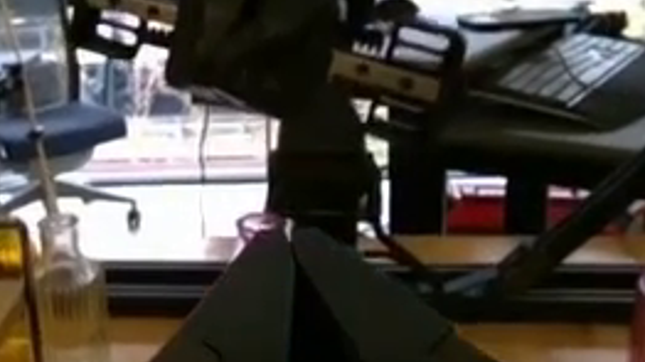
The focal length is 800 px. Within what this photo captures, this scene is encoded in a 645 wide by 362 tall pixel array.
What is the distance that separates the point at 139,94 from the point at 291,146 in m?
2.543

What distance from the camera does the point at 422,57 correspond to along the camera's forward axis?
0.366m

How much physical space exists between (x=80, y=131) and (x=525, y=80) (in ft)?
6.735

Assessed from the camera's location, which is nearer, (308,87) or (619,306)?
(308,87)

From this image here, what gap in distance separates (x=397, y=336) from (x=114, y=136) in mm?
2954

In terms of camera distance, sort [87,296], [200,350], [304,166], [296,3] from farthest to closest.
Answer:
1. [304,166]
2. [87,296]
3. [296,3]
4. [200,350]

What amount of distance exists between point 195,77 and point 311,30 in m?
0.053

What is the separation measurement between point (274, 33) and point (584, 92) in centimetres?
78.3

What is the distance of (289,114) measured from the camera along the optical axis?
0.342 metres

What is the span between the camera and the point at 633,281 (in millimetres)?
706

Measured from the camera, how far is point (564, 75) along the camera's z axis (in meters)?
1.080

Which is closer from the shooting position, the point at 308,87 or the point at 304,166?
the point at 308,87

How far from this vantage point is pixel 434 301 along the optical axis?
0.666 m

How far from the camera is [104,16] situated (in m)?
0.367

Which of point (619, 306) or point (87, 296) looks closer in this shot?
point (87, 296)

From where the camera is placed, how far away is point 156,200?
3.111 metres

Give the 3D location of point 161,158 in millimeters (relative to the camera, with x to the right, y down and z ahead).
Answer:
(-645, -87, 3117)

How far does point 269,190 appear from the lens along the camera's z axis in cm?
65.3

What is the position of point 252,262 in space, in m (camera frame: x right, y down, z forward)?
(-0.009, 0.009, 0.094)

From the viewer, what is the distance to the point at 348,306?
0.083 meters

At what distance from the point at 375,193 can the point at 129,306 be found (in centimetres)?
22.6

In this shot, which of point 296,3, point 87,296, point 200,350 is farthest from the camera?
point 87,296

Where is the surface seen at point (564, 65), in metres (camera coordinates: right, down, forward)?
(0.319, -0.157, 1.112)
